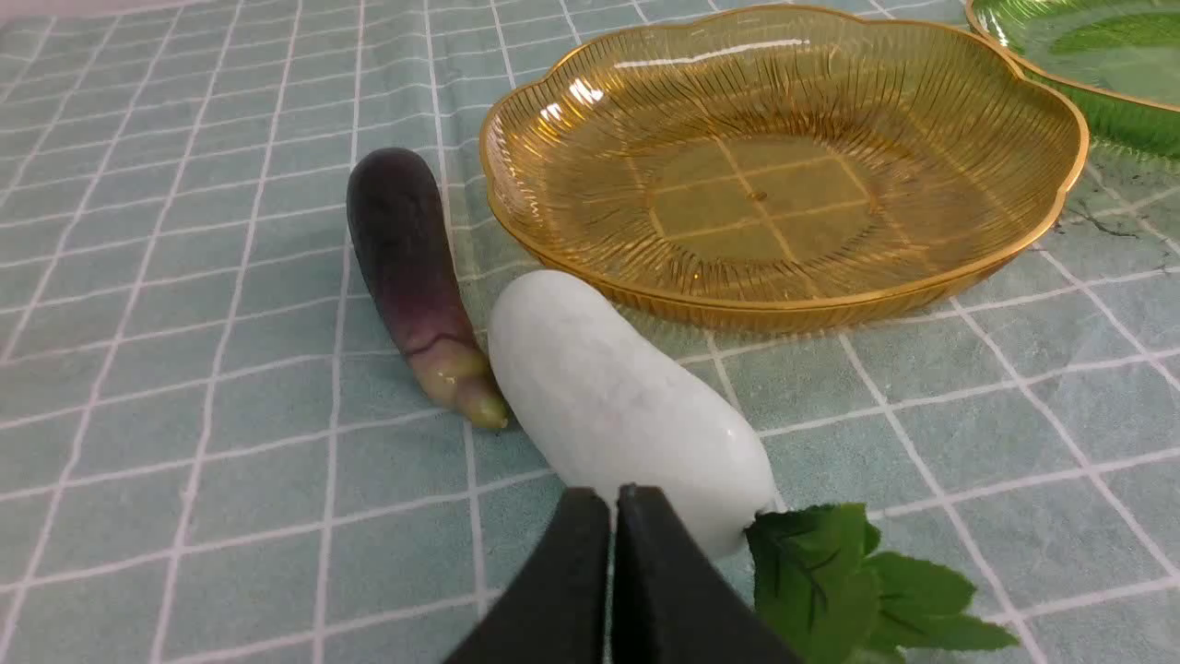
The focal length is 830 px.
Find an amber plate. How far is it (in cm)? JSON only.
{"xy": [829, 308], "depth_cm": 27.6}
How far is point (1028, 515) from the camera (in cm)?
24.8
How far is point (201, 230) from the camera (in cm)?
40.8
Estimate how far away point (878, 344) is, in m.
0.307
